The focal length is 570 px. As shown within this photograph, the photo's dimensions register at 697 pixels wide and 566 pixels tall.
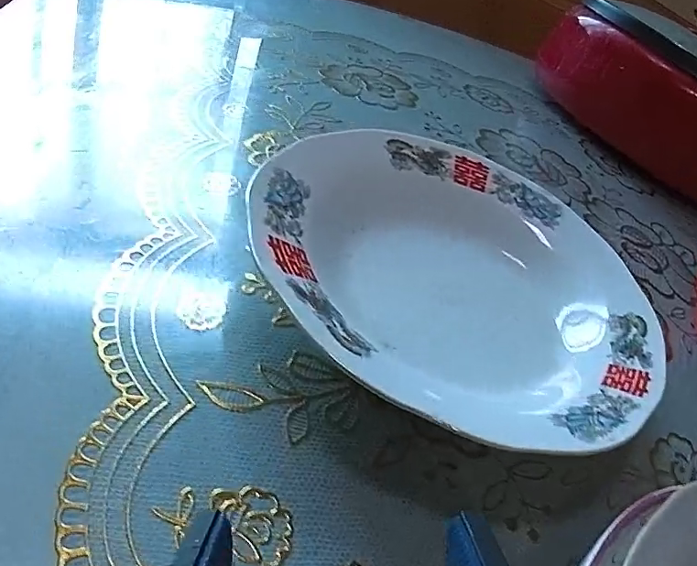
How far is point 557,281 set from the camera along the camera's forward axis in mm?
286

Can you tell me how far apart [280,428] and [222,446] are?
23 mm

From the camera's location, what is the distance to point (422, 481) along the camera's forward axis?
19.6 cm

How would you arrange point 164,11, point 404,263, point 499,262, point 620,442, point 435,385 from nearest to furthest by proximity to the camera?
point 620,442 → point 435,385 → point 404,263 → point 499,262 → point 164,11

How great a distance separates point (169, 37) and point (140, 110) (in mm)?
152

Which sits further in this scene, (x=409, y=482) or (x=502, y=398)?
(x=502, y=398)

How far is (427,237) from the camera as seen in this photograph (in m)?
0.29

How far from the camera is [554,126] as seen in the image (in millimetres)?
551

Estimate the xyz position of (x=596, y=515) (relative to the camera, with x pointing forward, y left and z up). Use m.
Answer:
(0.206, -0.106, -0.094)

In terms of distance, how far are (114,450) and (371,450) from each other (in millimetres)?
92

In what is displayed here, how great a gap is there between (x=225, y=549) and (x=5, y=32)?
1.607ft

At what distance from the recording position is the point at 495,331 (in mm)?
253

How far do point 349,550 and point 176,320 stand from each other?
0.369 feet

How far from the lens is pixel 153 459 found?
17.1 cm

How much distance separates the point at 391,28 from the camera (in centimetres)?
64.5

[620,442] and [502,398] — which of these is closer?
[620,442]

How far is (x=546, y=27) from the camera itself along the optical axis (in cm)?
129.0

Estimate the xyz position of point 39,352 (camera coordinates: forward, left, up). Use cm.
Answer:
(18.8, 11.6, -2.2)

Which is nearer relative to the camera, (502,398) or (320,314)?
(320,314)

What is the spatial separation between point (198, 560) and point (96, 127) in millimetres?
289

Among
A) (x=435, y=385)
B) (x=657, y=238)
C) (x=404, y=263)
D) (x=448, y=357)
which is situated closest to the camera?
(x=435, y=385)

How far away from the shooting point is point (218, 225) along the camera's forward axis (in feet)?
0.88

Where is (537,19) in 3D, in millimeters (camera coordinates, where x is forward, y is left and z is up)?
(1274, -473, 688)
